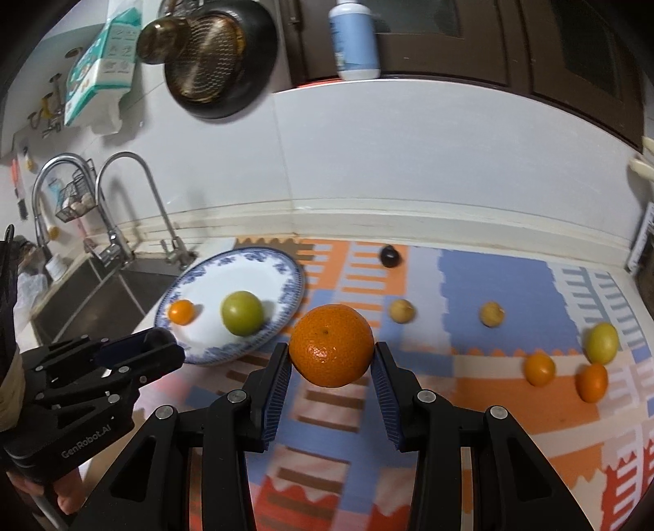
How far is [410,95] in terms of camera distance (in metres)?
0.251

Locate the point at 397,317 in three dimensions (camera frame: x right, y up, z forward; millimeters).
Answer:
(67, -37, 248)

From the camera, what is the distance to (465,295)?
27.2 centimetres

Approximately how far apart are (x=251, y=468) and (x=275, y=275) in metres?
0.239

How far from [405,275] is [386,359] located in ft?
0.741

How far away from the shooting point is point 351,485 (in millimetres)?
140

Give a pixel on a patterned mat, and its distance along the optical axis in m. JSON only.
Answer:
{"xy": [491, 286], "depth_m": 0.276}

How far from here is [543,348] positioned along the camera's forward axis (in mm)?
193

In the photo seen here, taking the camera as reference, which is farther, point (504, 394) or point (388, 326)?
point (388, 326)

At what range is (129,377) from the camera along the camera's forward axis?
93mm

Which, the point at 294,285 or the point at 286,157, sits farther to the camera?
the point at 286,157

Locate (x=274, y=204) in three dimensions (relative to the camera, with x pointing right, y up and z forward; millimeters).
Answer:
(-99, 134, 417)

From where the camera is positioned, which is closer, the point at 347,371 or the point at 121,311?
the point at 347,371

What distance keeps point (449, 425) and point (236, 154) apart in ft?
1.457

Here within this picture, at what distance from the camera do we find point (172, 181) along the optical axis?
0.431 meters

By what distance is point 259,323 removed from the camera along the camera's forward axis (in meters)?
0.251

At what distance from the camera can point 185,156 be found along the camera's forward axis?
15.14 inches

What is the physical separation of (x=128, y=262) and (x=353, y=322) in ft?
2.217
